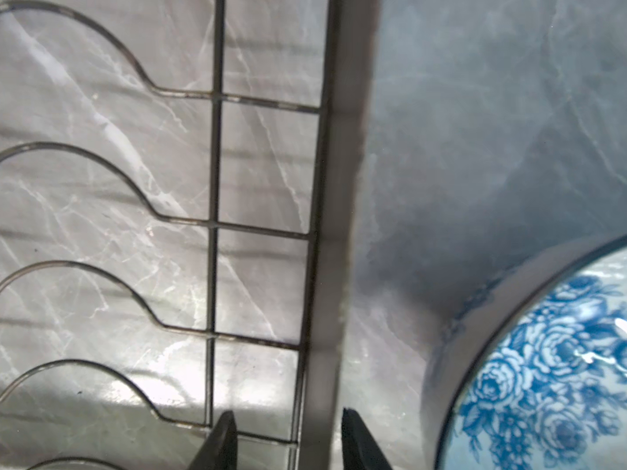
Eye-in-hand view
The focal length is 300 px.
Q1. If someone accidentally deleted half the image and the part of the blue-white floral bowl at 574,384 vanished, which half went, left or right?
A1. Right

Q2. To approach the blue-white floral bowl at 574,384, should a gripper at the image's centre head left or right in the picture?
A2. Right

